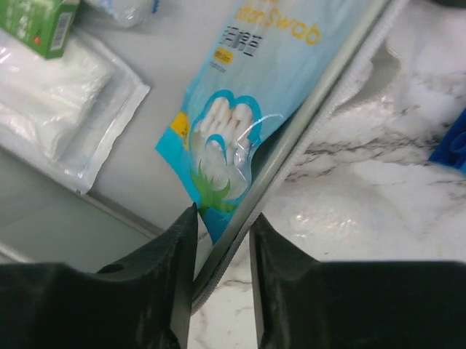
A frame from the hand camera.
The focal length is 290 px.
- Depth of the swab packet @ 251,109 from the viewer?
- 11.8 cm
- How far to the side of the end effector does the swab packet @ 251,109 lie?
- 1.3 cm to the right
